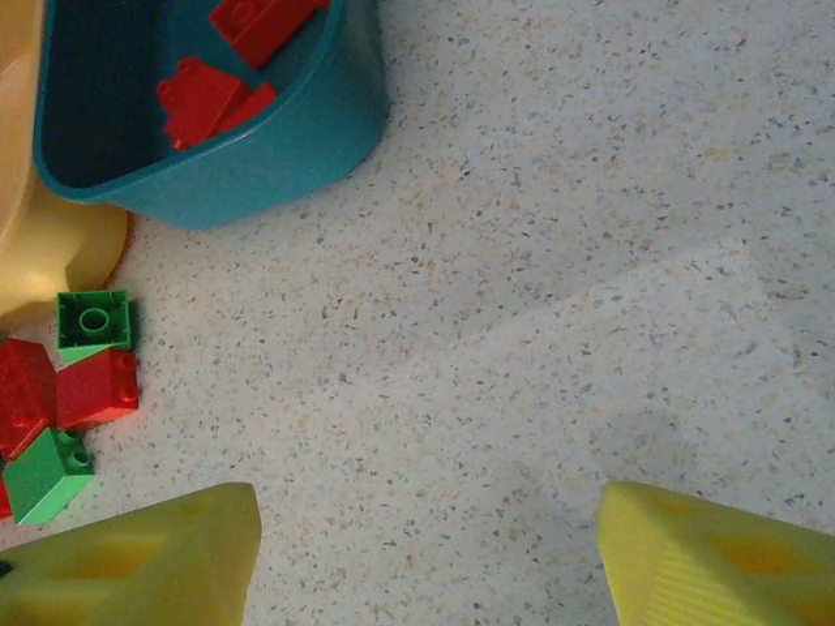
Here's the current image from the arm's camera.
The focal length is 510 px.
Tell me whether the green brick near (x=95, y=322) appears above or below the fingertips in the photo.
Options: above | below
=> above
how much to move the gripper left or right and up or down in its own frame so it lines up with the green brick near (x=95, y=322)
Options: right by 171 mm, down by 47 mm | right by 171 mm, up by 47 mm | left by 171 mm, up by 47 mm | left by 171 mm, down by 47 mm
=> left by 171 mm, down by 47 mm
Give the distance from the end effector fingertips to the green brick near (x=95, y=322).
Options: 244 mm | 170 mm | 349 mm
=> 244 mm
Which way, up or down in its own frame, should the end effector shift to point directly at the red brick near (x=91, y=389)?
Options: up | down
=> down
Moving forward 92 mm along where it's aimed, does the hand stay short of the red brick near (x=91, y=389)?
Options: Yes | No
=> Yes
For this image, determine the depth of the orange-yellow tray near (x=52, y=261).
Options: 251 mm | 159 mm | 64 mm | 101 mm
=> 251 mm
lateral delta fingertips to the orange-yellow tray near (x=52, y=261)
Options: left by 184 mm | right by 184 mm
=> left by 184 mm
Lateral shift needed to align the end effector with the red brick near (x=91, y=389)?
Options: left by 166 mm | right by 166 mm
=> left by 166 mm
